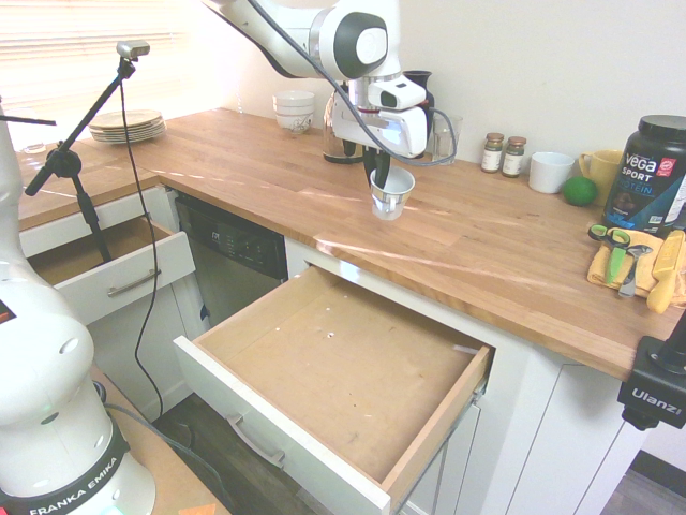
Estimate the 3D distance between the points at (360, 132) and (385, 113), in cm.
8.4
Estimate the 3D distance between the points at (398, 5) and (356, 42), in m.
0.129
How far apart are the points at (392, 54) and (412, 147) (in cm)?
14.6
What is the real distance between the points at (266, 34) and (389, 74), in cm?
19.8
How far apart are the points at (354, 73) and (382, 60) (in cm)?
5.6
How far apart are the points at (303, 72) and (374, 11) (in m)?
0.132
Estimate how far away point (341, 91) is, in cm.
77.3
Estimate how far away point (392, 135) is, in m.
0.706
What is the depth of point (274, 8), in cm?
59.8
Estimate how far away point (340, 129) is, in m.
0.794
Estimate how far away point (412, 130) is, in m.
0.669
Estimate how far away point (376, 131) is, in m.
0.728
